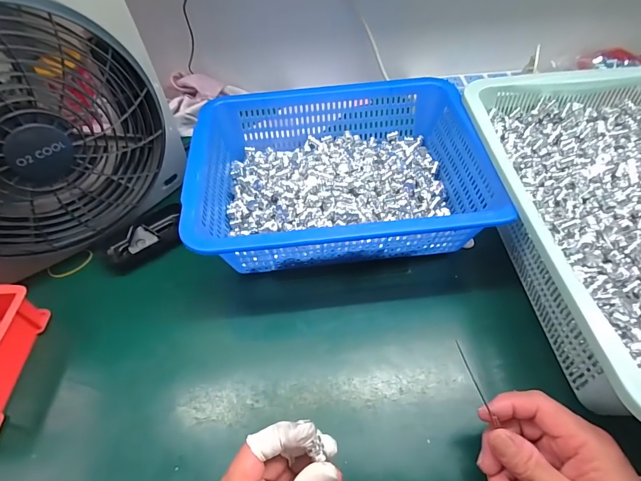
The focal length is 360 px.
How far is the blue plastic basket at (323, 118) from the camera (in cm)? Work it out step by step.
Edge pixels: (179, 233), (511, 200)
Actual span ≈ 41.9 cm
Apparent span = √((511 − 179)² + (233 − 200)²) = 334 px
Depth = focal length × actual span / apparent span = 360 × 41.9 / 334 = 45.2 cm
